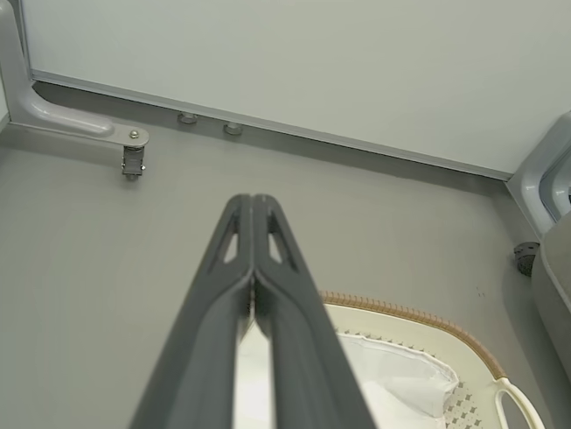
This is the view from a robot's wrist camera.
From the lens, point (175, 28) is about 64 cm away.
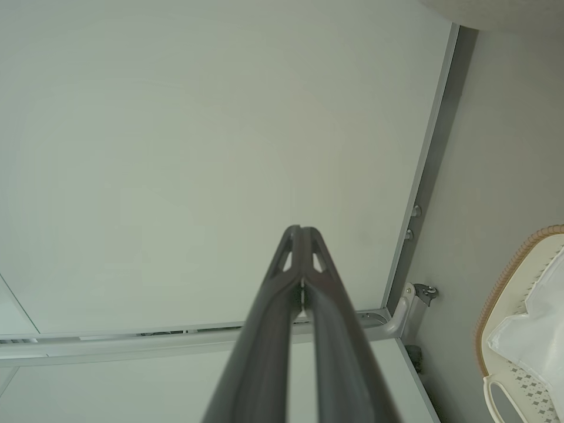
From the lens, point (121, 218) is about 77 cm away.
